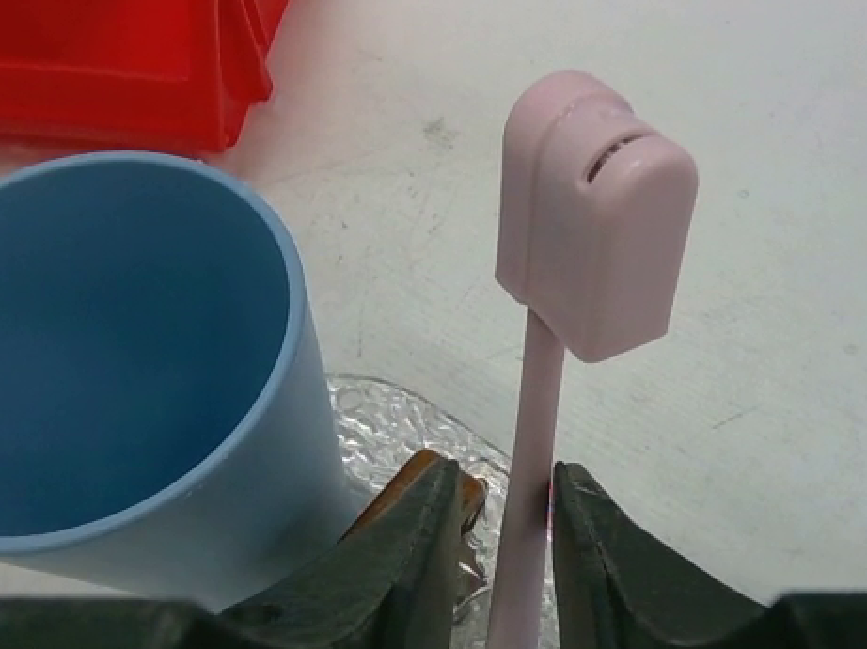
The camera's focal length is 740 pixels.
Input: hand lined up w/ the blue cup to within 5 centimeters? (yes/no)
Output: No
Input: Along the tool's pointing axis, how far past the tip is the blue cup?
Output: Around 4.7 centimeters forward.
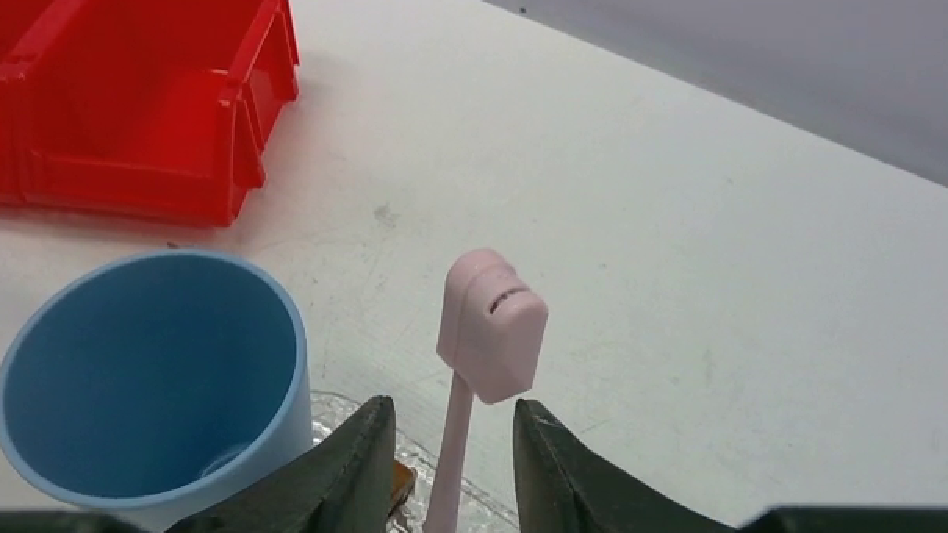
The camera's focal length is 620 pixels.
Input: Along the tool's pointing axis, how far past the tip is the glossy red bin near (132, 85)?
Output: Around 32.5 centimeters forward.
